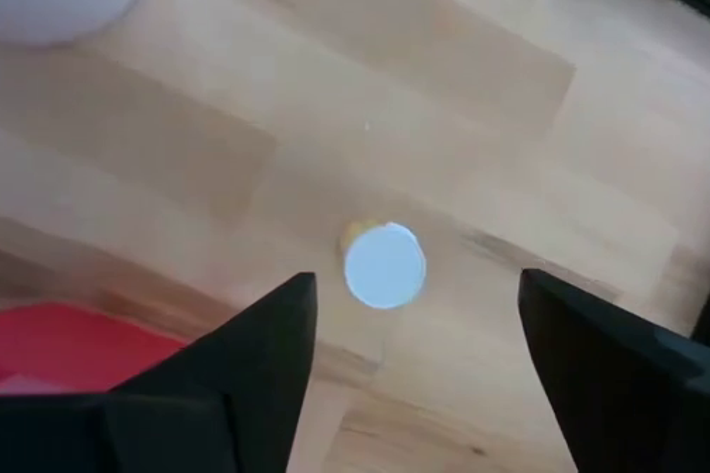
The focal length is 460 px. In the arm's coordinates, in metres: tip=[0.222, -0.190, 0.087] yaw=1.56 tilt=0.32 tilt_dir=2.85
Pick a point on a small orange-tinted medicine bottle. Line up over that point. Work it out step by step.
Small orange-tinted medicine bottle: pixel (386, 265)
Spot straight below the gripper: (409, 269)
Offset right in the image ~ -0.007 m
Offset up in the image ~ 0.001 m
Image right, in the arm's axes = (cos(yaw), sin(yaw)) = (cos(1.56), sin(1.56)) = (0.011, 1.000)
Image up, in the arm's axes = (-sin(yaw), cos(yaw)) = (-1.000, 0.011)
Move = offset right * image right + offset up * image up = -0.007 * (0.011, 1.000) + 0.001 * (-1.000, 0.011) = (-0.001, -0.007) m
Goal = tip + move = (0.222, -0.190) + (-0.001, -0.007) = (0.221, -0.197) m
Length of the move = sqrt((-0.001)**2 + (-0.007)**2) = 0.007 m
Lined up before moving (within 0.02 m)? 0.007 < 0.02, so yes
